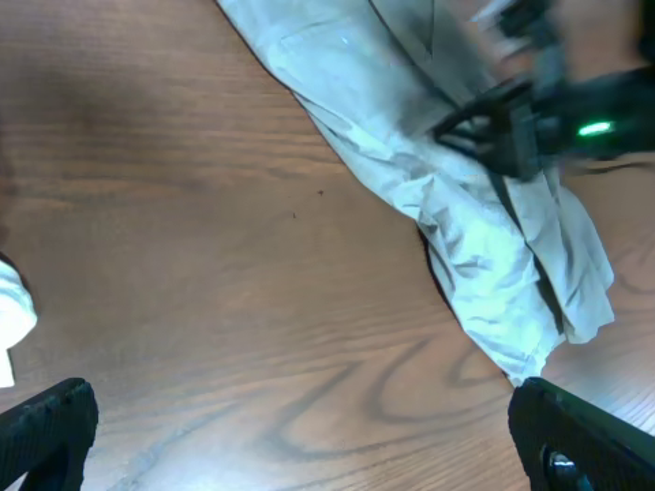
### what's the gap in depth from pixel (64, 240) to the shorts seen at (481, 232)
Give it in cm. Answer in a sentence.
The distance from the camera to the shorts seen at (481, 232) exceeds that to pixel (64, 240) by 13.7 centimetres.

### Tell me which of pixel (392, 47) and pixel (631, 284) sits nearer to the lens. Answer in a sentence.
Checking pixel (392, 47) against pixel (631, 284), the one with less depth is pixel (392, 47).

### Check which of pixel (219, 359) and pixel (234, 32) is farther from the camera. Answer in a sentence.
Between pixel (219, 359) and pixel (234, 32), the one lying at greater depth is pixel (234, 32).

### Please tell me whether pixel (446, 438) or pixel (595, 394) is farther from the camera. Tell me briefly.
For pixel (446, 438) versus pixel (595, 394), the deeper object is pixel (595, 394).

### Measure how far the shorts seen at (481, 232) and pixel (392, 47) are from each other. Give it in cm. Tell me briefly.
Straight-line distance, the shorts seen at (481, 232) to pixel (392, 47): 22.2 centimetres.

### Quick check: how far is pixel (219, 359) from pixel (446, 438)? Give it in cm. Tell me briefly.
The distance of pixel (219, 359) from pixel (446, 438) is about 23.5 centimetres.

